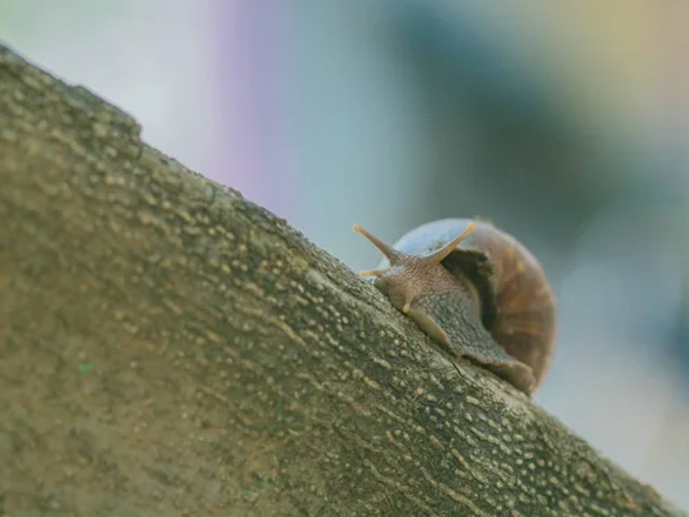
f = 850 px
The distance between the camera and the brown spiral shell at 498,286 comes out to 17.3 cm.
